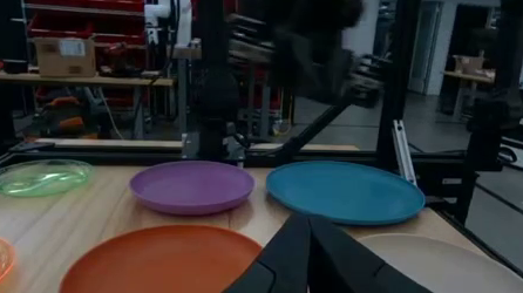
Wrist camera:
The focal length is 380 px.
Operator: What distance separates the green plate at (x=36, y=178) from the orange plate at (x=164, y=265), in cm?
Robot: approximately 36 cm
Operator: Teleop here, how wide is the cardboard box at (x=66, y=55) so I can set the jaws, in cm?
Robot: approximately 28 cm
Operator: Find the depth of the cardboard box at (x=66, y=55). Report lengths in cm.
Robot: approximately 294 cm
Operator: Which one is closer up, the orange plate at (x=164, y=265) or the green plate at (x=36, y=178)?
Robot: the orange plate
